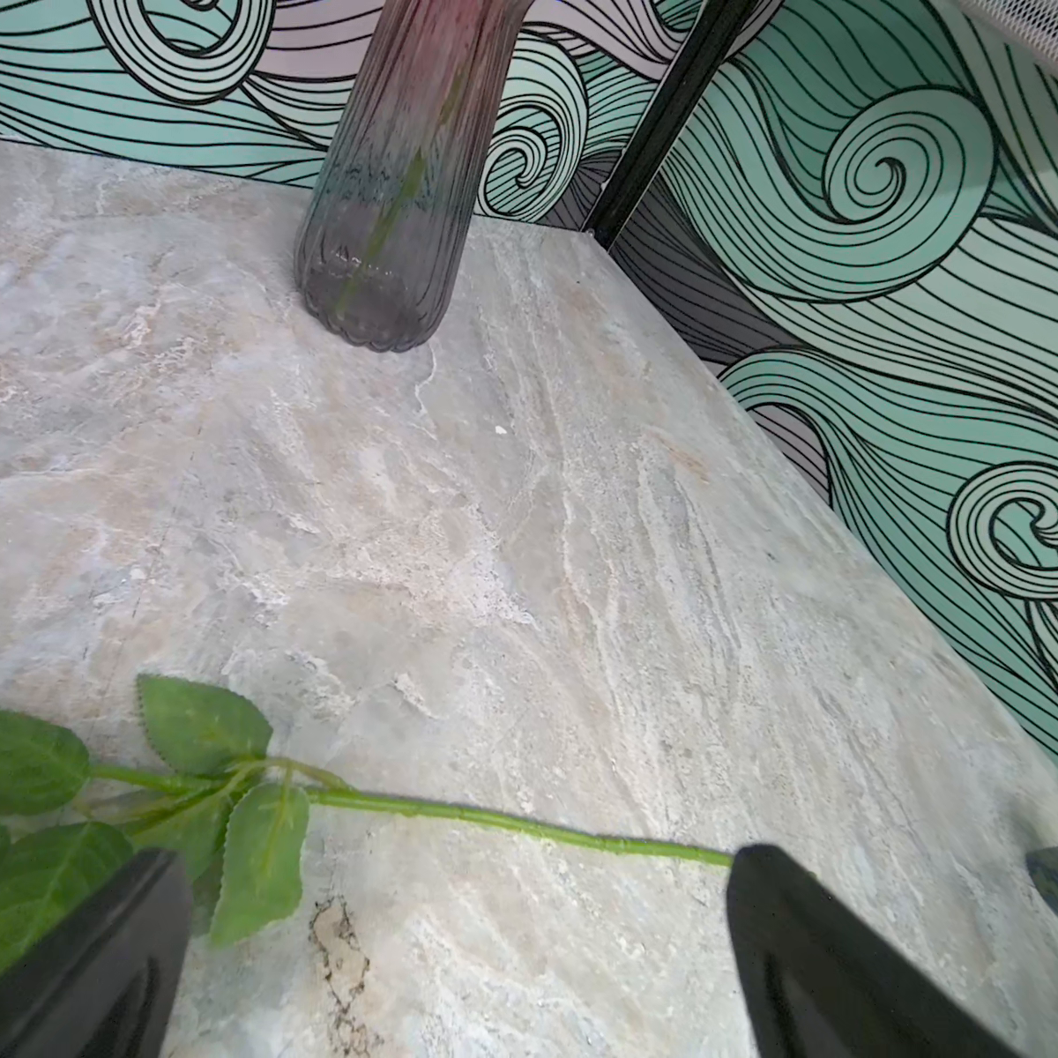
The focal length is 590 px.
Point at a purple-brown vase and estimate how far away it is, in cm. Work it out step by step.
Position in the image: (391, 201)
Opposite edges: (332, 141), (479, 182)
Apparent size = sqrt((479 - 332)^2 + (182 - 141)^2) = 153 px
True size ≈ 8.4 cm
Distance = focal length * true size / apparent size = 590 * 8.4 / 153 = 32.4 cm
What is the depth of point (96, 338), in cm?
30.1
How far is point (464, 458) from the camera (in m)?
0.365
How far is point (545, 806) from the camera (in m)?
0.258
